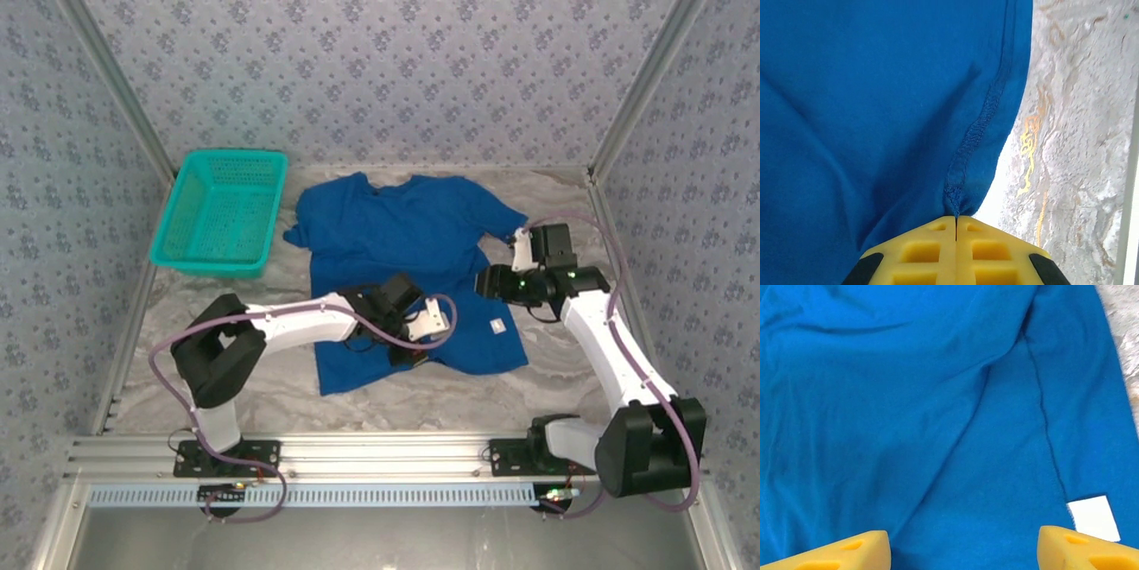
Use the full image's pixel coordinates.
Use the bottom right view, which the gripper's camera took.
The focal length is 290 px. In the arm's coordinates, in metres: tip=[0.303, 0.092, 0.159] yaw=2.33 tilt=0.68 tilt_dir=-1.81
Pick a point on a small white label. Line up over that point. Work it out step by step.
Small white label: pixel (1094, 516)
Spot straight below the gripper: (1036, 495)
Gap right in the image ≈ 0.039 m
Gap up in the image ≈ -0.014 m
Image right, in the arm's axes = (cos(yaw), sin(yaw)) = (cos(2.33), sin(2.33)) = (-0.688, 0.725)
Image up, in the arm's axes = (-sin(yaw), cos(yaw)) = (-0.725, -0.688)
Move = gap right × image right + gap up × image up = 0.039 × (-0.688, 0.725) + (-0.014) × (-0.725, -0.688) = (-0.017, 0.038) m
Goal = tip + move = (0.303, 0.092) + (-0.017, 0.038) = (0.286, 0.130) m
Length of the move = √((-0.017)² + 0.038²) = 0.042 m
Already lined up (within 0.02 m)? 0.042 ≥ 0.02, so no
